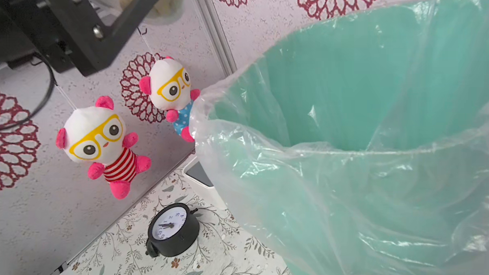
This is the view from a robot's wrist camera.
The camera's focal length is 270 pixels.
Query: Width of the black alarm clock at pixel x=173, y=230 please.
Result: 9.7 centimeters
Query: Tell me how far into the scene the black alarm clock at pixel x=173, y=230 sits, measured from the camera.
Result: Maybe 49.2 centimeters.
